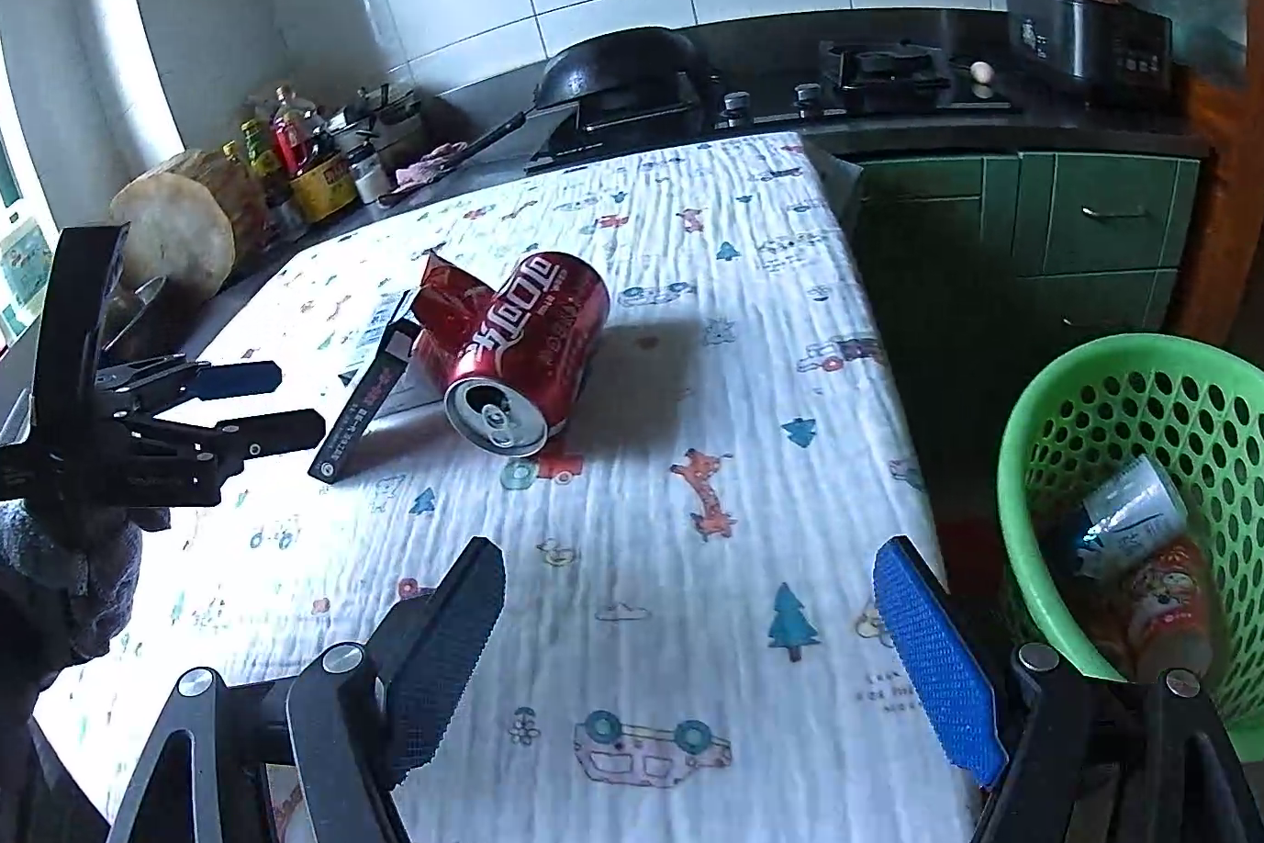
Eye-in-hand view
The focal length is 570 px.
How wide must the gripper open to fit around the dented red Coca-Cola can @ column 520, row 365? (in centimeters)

5.9 cm.

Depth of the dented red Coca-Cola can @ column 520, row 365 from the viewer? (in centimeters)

25.2 cm.

